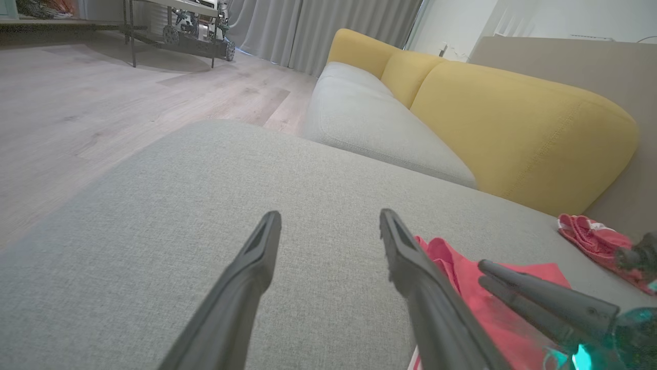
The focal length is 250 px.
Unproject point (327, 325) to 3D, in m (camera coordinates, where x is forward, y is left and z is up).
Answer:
(0.208, 0.000, -0.122)

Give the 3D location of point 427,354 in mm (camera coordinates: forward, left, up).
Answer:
(62, -25, -44)

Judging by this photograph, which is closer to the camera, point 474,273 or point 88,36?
point 474,273

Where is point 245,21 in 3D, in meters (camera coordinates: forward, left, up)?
(3.152, 1.031, 1.999)

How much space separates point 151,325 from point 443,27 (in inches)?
110.86

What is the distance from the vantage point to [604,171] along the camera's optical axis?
2.180ft

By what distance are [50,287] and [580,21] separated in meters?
1.947

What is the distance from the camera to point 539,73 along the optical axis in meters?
1.075

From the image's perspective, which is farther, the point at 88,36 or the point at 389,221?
the point at 88,36

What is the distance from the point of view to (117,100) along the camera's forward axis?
1.214 metres

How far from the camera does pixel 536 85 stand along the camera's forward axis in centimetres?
76.5

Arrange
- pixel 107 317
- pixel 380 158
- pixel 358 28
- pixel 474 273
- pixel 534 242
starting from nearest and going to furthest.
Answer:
1. pixel 107 317
2. pixel 474 273
3. pixel 534 242
4. pixel 380 158
5. pixel 358 28

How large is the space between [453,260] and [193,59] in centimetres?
263.4

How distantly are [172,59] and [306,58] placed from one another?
1764 mm

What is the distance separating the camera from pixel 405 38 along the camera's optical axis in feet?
10.672

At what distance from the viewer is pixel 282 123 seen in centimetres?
159.5

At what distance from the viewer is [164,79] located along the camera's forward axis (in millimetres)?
1600

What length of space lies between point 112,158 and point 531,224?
124.1cm

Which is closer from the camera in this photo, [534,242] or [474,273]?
[474,273]

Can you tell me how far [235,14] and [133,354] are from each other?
3.816 m

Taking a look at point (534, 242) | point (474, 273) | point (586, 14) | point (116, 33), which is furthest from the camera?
point (116, 33)

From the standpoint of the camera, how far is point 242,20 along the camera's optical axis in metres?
3.151

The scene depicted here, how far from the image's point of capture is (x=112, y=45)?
6.148ft
